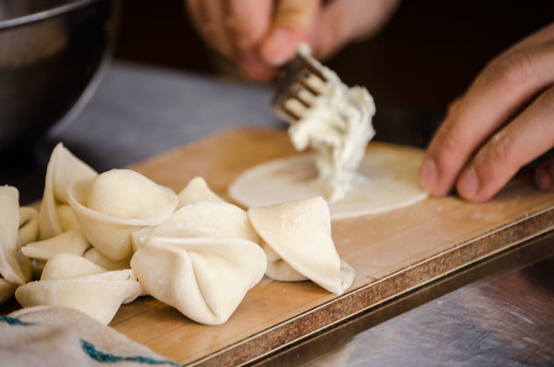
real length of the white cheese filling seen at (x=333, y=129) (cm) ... 7.6
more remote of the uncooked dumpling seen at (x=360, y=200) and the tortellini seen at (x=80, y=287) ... uncooked dumpling
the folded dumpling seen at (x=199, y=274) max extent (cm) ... 4.8
